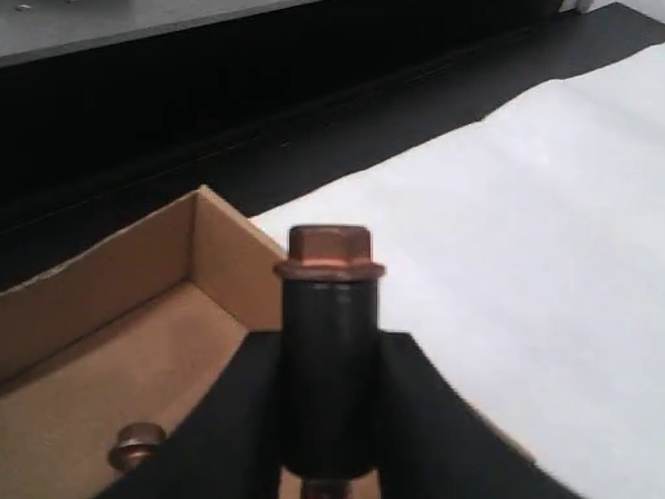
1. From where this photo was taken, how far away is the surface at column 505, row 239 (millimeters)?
325 mm.
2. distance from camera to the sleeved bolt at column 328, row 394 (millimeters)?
105 mm.
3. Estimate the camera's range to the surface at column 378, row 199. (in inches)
13 in.
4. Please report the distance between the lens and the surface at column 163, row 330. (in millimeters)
244 mm.
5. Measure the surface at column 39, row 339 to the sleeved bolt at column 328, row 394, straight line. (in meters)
0.15 m.
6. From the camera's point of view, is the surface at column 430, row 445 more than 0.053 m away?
Yes.
